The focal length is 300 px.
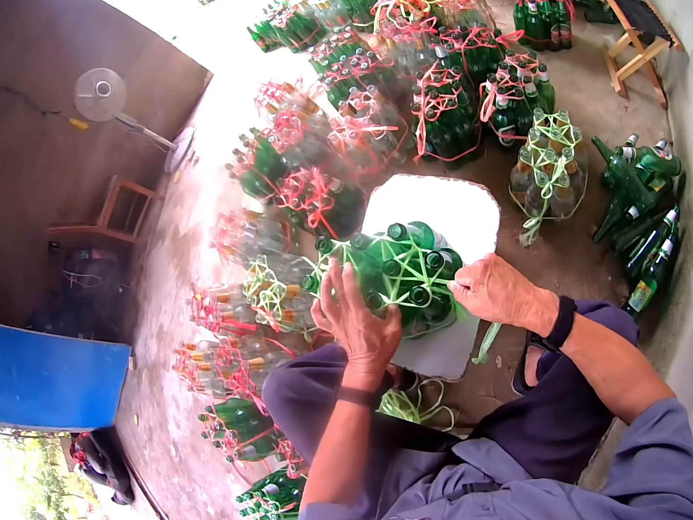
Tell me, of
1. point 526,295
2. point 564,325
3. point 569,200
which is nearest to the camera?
point 564,325

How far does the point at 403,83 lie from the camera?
1.050 meters

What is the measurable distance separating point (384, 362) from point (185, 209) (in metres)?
1.778

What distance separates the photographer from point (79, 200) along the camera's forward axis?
1.531 meters

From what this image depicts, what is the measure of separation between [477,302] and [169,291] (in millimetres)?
1788

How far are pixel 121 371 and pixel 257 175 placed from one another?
1866mm

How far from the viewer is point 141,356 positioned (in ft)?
5.531

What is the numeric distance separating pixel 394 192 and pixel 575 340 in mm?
563

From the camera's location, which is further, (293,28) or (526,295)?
(293,28)

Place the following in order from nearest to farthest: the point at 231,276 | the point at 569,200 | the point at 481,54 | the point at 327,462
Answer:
the point at 327,462 < the point at 569,200 < the point at 481,54 < the point at 231,276

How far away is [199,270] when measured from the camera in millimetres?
1500

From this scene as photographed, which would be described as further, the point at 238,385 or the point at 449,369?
the point at 238,385

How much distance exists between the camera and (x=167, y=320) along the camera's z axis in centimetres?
154.5

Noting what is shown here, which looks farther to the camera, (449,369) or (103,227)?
(103,227)

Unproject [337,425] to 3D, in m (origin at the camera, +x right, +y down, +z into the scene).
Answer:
(-0.014, 0.232, 0.377)

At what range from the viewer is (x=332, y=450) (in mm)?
351

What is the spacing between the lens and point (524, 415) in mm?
378

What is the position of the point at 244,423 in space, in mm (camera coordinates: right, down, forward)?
(-356, 561, 886)

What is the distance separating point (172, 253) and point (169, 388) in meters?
0.847

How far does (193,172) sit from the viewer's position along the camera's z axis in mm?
1794

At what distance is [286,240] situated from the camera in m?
1.087

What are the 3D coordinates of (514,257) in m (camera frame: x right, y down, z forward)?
(0.483, -0.012, 0.772)

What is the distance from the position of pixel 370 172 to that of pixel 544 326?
0.779 m
